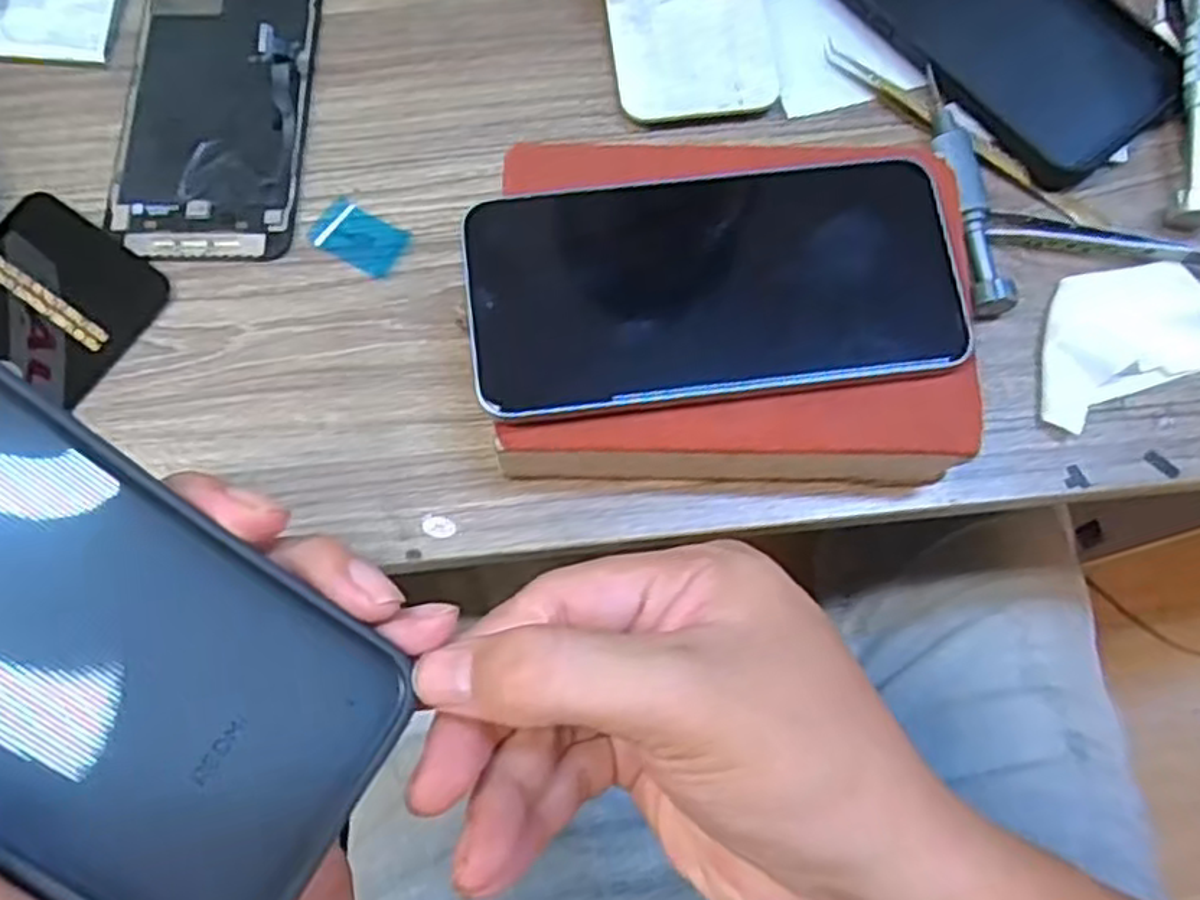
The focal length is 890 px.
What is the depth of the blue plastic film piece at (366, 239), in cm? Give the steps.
Opposite edges: (319, 217), (400, 260)
Real size across the view ≈ 3.6 cm
Size in pixels = √((400 - 319)² + (260 - 217)²) = 92 px
Distance from the camera = focal length × real size / size in pixels = 890 × 3.6 / 92 = 34.8 cm
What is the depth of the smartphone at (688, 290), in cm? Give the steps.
Opposite edges: (466, 313), (954, 256)
Real size across the view ≈ 16.3 cm
Size in pixels = √((954 - 466)² + (313 - 256)²) = 491 px
Distance from the camera = focal length × real size / size in pixels = 890 × 16.3 / 491 = 29.5 cm
